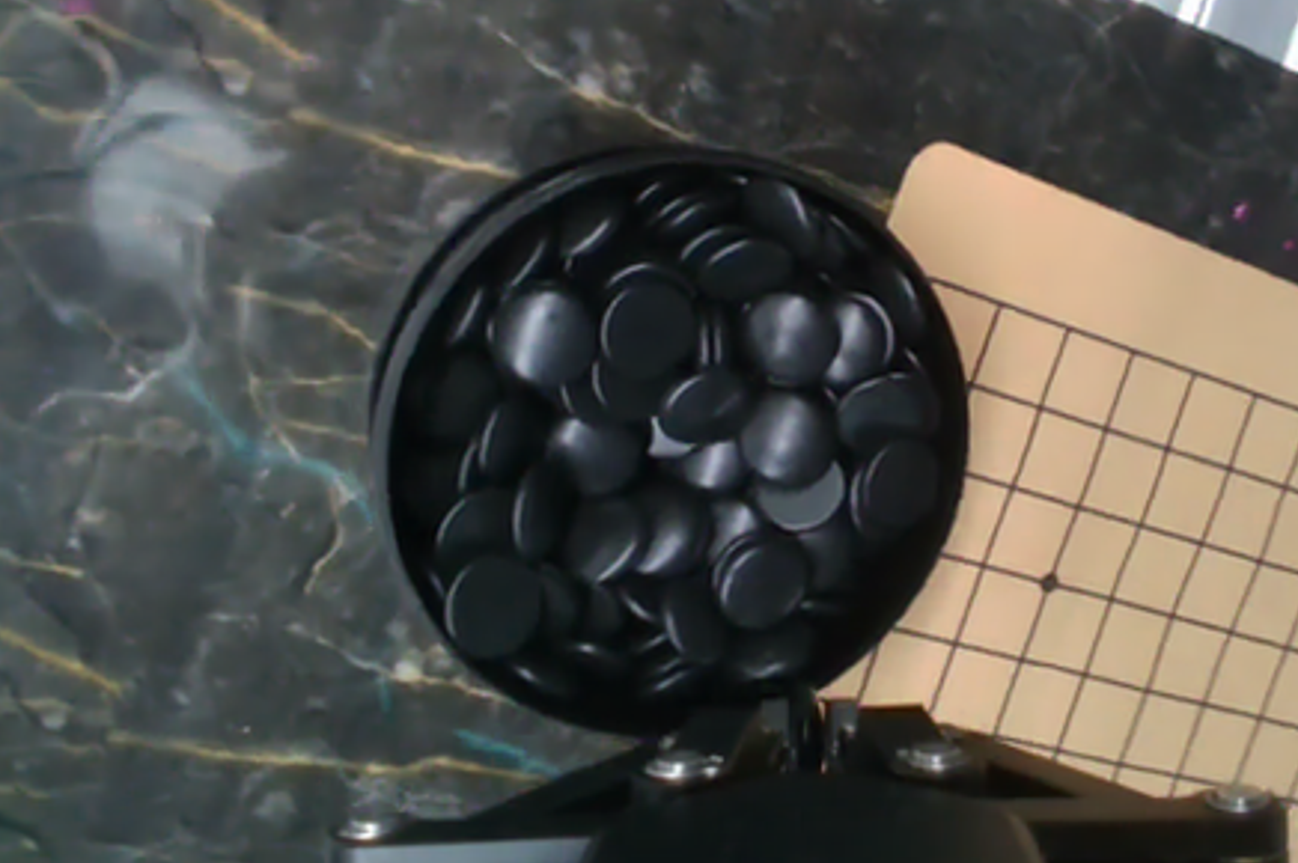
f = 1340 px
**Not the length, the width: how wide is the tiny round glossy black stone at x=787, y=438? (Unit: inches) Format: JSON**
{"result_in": 0.9}

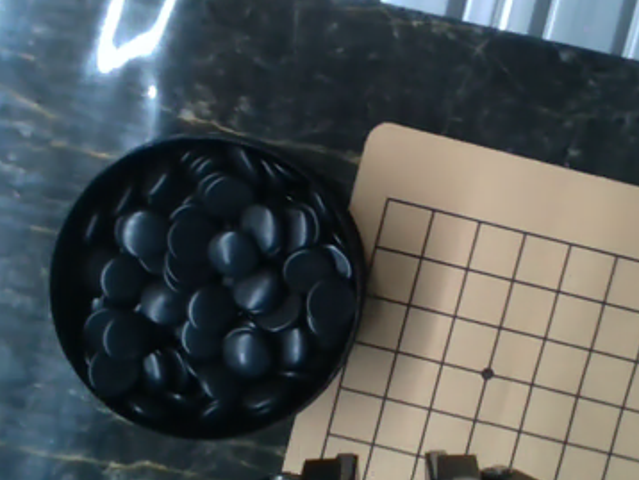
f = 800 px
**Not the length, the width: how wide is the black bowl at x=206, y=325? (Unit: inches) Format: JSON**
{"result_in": 5.1}

